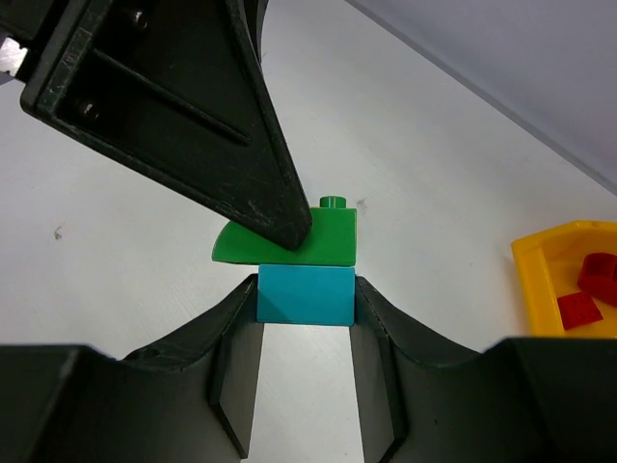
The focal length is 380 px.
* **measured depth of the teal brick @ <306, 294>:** 12.3 cm.
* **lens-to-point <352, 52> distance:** 57.7 cm.
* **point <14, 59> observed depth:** 9.8 cm.
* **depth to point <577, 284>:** 40.0 cm.
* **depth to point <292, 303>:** 12.3 cm.
